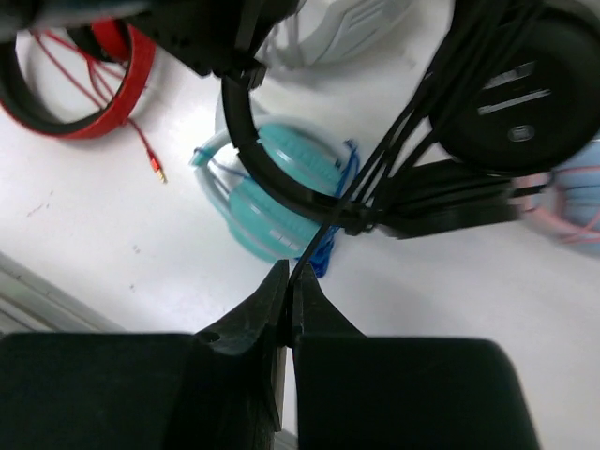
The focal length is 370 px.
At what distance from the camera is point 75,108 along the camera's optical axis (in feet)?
1.299

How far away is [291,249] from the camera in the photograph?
30.8cm

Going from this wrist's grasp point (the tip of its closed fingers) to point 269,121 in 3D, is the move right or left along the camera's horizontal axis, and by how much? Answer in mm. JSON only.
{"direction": "left", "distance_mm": 27}

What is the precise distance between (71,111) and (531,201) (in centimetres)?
46.0

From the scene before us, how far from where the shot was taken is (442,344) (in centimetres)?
3.3

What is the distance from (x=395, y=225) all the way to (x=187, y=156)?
268mm

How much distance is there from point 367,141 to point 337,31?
0.105m

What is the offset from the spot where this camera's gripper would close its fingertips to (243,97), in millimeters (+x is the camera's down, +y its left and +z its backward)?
(-82, 27, -36)

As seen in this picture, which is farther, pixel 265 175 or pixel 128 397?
pixel 265 175

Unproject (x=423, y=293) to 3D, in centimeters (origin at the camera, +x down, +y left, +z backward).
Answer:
(6.9, -11.1, -35.6)

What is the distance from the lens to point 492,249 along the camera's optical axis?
34.8 cm

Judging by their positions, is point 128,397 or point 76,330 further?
point 76,330

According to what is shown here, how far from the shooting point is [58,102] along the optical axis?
1.307 feet

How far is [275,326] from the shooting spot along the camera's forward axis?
0.083 meters

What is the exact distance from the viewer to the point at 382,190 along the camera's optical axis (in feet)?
0.596

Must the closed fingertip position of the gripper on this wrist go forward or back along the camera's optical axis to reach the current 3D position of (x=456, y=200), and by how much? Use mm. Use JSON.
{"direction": "forward", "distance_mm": 24}

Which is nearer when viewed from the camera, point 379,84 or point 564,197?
point 564,197

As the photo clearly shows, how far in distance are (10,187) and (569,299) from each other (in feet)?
1.941

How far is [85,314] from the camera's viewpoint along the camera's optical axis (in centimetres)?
39.9

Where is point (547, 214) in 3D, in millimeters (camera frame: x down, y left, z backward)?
(-6, -190, -289)

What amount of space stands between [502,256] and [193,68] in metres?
0.321

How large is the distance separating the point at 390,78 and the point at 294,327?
0.332 m

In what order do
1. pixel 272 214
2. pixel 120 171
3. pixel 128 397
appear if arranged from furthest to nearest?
pixel 120 171
pixel 272 214
pixel 128 397

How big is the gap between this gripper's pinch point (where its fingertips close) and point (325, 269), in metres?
0.213

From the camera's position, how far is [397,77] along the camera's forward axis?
0.358 meters

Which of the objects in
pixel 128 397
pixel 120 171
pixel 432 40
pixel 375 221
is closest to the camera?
pixel 128 397

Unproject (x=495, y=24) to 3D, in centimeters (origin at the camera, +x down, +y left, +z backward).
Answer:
(-7.6, -7.2, -13.9)
